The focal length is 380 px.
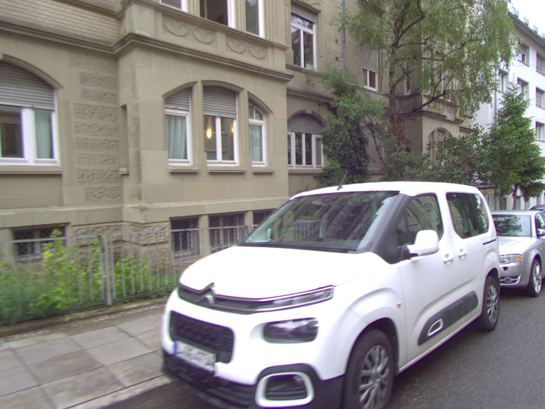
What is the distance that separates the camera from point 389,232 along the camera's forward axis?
2.96 meters

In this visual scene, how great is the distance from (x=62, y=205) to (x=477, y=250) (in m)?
7.68

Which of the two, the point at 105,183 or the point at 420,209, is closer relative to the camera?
the point at 420,209

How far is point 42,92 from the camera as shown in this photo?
26.0ft

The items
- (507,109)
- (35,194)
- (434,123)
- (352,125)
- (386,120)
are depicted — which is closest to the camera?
(35,194)

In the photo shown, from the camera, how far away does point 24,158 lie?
7756 millimetres

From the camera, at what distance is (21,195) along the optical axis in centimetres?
763

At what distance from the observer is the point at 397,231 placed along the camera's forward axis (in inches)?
120

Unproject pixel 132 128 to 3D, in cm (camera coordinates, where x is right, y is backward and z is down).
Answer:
(-293, -821, -154)

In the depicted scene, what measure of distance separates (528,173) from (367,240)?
23490mm

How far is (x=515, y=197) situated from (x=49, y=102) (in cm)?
2984

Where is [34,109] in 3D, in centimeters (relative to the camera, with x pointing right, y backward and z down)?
(-472, -795, -182)

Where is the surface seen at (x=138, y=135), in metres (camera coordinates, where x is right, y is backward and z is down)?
(-2.72, -8.00, -1.37)

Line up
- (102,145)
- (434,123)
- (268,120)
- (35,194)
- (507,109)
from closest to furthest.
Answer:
(35,194) → (102,145) → (268,120) → (434,123) → (507,109)

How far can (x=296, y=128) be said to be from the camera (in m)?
12.8

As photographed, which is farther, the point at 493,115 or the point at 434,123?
the point at 493,115

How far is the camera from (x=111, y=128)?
8574 mm

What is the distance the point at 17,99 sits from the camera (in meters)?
7.64

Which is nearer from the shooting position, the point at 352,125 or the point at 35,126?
the point at 35,126

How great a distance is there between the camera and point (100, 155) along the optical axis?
8.43m

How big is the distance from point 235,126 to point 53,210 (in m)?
4.42

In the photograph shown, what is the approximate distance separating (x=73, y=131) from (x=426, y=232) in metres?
7.52

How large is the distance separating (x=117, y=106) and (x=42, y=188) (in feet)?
7.38
